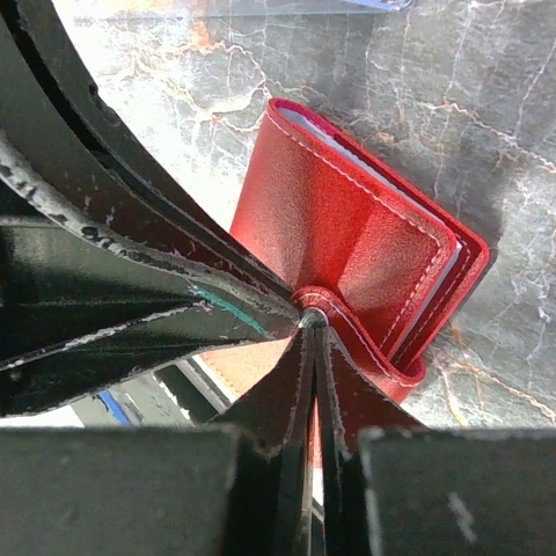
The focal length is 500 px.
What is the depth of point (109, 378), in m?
0.130
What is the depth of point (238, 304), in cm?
13.0
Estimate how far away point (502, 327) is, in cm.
13.2
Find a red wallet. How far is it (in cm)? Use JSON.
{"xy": [379, 261], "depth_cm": 13.7}
